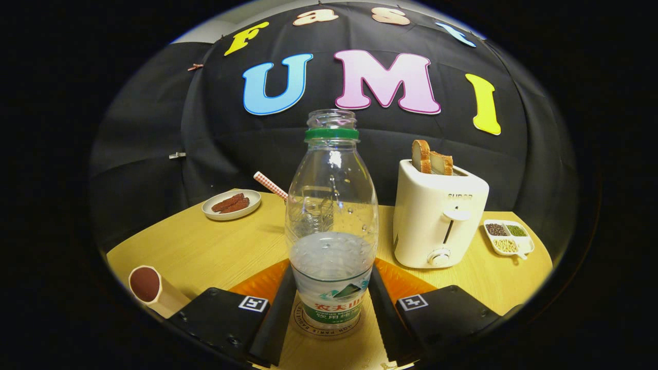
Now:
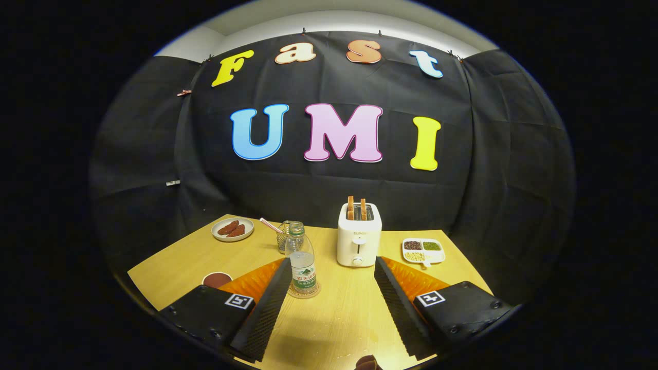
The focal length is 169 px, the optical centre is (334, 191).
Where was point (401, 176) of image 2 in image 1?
[464, 137]
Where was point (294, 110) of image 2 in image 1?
[320, 58]
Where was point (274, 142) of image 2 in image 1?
[294, 91]
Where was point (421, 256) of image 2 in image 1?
[512, 245]
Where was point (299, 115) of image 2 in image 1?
[327, 62]
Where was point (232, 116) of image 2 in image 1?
[245, 73]
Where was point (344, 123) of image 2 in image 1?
[386, 68]
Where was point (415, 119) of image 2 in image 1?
[467, 75]
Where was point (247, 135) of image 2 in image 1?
[260, 89]
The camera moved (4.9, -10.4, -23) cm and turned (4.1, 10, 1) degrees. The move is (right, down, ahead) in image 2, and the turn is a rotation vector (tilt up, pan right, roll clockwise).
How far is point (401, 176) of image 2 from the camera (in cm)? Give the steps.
Match in image 1: (464, 137)
Lens distortion: too large to triangulate
Depth by eye ~ 71.6 cm
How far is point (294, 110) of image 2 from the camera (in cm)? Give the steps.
Match in image 1: (320, 58)
Lens distortion: too large to triangulate
Depth by eye ~ 66.9 cm
